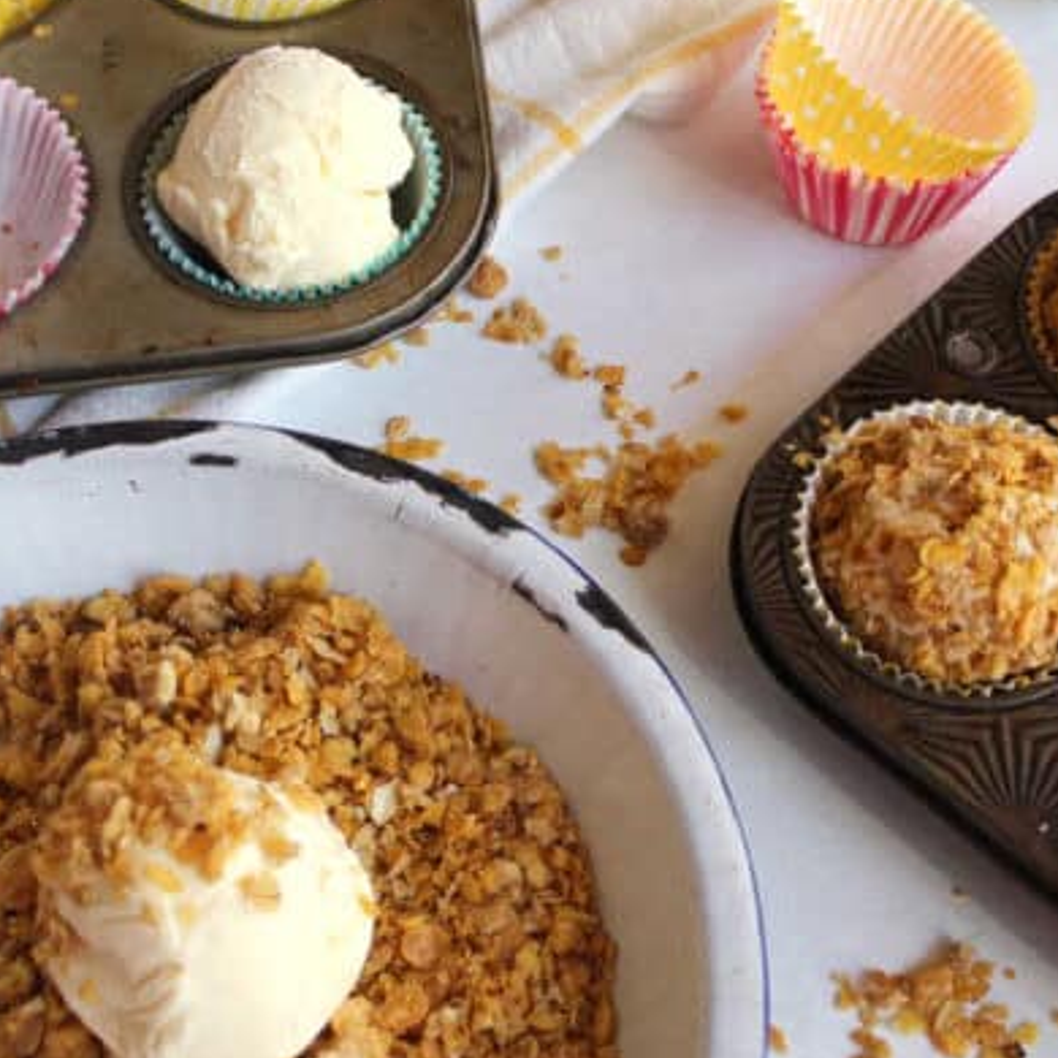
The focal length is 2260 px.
The vector from the yellow striped cupcake liner @ (893, 71) to the scoop of vanilla ice cream @ (199, 918) has a length of 261 mm.
The distance from the camera to the surface at (345, 256) is 458 mm.
The range from the camera to the surface at (120, 481) is 426 mm.
The scoop of vanilla ice cream @ (199, 918) has a depth from the camera of 380 mm.
